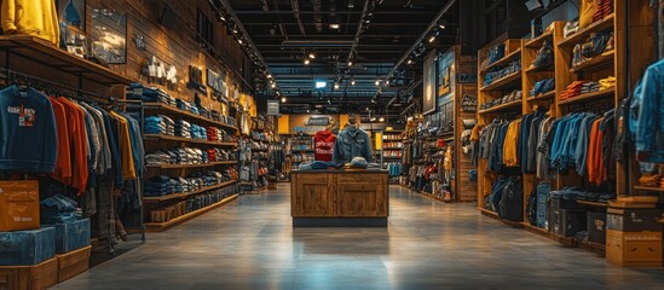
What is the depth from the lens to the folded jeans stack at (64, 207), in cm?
580.9
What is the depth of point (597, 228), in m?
7.350
